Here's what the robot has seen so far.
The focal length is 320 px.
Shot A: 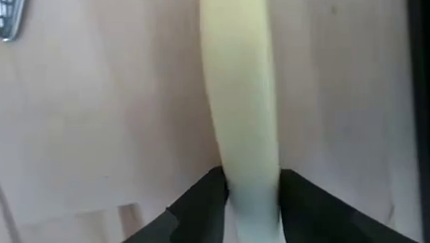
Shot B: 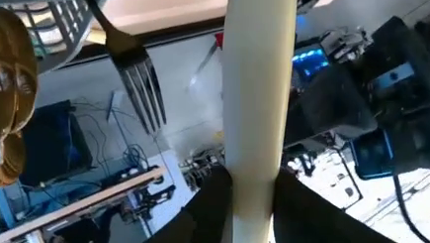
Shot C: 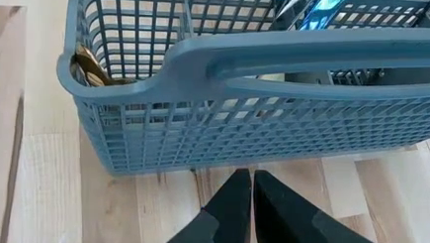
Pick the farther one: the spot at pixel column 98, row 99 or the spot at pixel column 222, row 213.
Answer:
the spot at pixel column 98, row 99
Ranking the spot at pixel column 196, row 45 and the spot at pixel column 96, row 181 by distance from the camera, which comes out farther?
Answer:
the spot at pixel column 96, row 181
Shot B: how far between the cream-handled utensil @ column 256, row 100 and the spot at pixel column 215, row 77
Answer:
~3284 mm
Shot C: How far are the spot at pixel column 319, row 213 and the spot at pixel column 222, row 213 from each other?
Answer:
~22 mm
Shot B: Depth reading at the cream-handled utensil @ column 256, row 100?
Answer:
~90 mm
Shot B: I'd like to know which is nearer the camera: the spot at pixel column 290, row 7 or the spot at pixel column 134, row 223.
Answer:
the spot at pixel column 290, row 7
